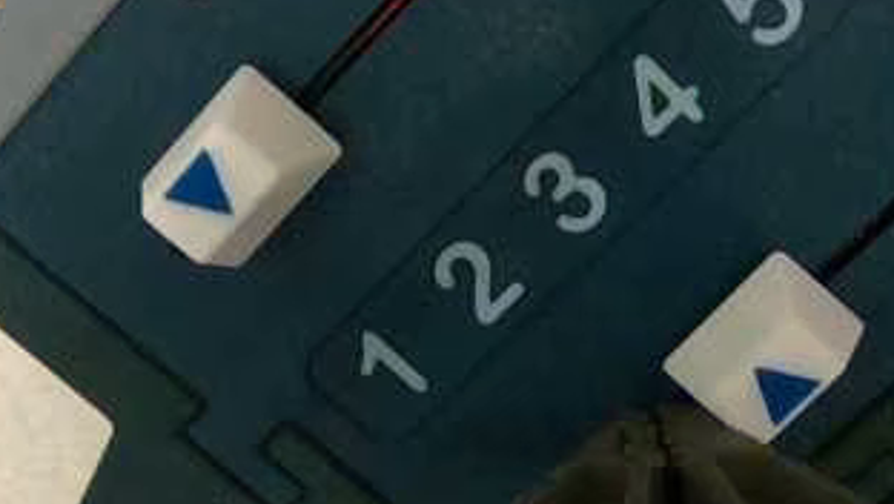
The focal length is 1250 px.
Query: Would the bottom slider at 763,350 go between two walls 0.008 metres apart? Reply YES or NO.
Result: NO.
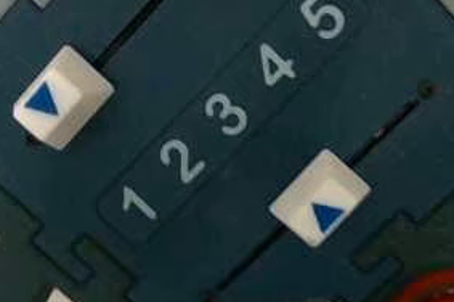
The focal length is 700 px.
Query: Would the twin white slider at 61,97 go between two walls 0.04 metres apart? Reply YES or NO.
Result: YES.
